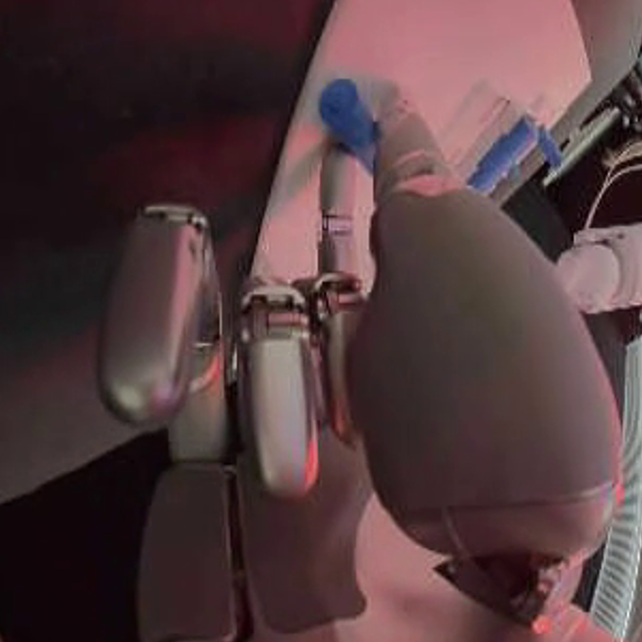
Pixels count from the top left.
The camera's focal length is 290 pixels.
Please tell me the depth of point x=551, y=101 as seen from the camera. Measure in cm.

18.4 cm

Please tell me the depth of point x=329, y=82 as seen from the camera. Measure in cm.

8.6 cm

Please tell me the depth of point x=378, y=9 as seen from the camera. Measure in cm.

6.7 cm

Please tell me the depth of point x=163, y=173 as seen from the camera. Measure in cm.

8.7 cm

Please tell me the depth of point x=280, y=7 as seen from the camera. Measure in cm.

6.0 cm

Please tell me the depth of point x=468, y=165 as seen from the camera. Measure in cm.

17.4 cm

